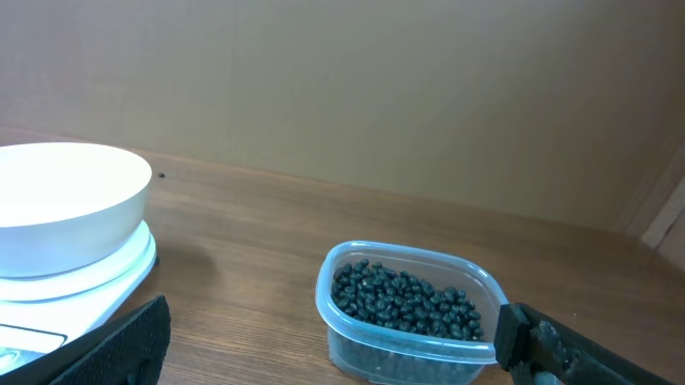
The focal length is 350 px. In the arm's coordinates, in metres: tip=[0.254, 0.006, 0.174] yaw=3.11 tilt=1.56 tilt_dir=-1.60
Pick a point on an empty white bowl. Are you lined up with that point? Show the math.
Empty white bowl: pixel (64, 203)
Where the gripper would land if lowered vertically: below the image
Error right in the image ~ -0.275 m
Error up in the image ~ 0.253 m
Image right, in the arm's axes = (cos(yaw), sin(yaw)) = (cos(3.11), sin(3.11)) = (-1.000, 0.032)
Image up, in the arm's axes = (-sin(yaw), cos(yaw)) = (-0.032, -1.000)
Move = error right * image right + error up * image up = -0.275 * (-1.000, 0.032) + 0.253 * (-0.032, -1.000) = (0.267, -0.262) m
Goal = tip + move = (0.254, 0.006) + (0.267, -0.262) = (0.521, -0.256) m
Distance to move = sqrt(0.267**2 + (-0.262)**2) = 0.374 m
Lined up (within 0.02 m)? 0.374 >= 0.02, so no
